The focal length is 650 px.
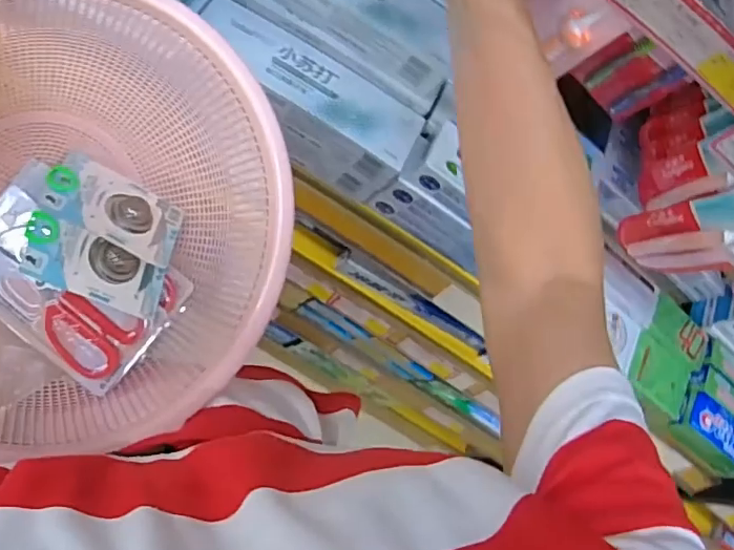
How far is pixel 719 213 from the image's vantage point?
448mm

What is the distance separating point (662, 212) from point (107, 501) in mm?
457

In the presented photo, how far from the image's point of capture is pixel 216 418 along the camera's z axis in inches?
15.46

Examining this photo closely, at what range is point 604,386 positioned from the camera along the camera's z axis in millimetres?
275

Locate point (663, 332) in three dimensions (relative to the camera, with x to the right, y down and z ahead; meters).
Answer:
(0.337, 0.056, 0.668)

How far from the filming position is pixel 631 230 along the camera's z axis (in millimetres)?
534

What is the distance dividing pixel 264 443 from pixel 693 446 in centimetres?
59.6

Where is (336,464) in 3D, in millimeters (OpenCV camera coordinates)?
(-13, 91, 305)

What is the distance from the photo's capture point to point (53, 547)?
22.1 centimetres

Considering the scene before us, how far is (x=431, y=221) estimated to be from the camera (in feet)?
1.955

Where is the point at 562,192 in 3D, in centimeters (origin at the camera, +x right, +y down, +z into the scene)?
(10.6, -4.4, 33.4)

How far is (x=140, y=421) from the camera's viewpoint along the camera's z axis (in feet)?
1.259

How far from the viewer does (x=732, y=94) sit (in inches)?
10.62

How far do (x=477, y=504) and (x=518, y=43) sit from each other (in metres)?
0.230

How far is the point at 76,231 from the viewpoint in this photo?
1.328ft
